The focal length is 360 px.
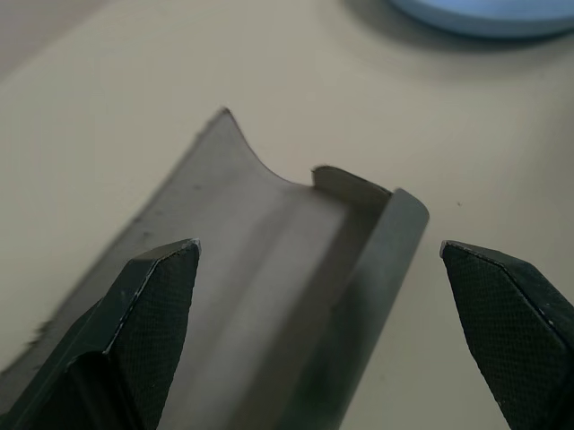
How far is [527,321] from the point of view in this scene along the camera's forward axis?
0.065 meters

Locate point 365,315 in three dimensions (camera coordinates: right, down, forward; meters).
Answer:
(0.027, 0.034, 0.121)

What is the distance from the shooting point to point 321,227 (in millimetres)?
178

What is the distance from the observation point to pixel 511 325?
7.0 cm

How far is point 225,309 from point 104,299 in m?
0.103

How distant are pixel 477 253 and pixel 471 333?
20 millimetres

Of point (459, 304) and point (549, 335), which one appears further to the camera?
point (459, 304)

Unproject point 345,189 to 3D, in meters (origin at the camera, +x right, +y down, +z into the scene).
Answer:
(0.030, -0.014, 0.181)

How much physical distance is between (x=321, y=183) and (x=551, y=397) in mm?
141

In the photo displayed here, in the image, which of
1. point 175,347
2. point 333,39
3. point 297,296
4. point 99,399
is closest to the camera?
point 99,399

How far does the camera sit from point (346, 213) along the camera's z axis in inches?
7.03

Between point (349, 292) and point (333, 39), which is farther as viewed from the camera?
point (333, 39)

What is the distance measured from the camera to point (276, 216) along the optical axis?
0.607ft

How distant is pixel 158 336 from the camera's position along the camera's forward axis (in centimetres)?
7.2

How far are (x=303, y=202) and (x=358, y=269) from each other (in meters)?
0.066

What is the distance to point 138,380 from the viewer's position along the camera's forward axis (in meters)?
0.064

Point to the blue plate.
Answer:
(484, 13)

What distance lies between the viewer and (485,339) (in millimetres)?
79
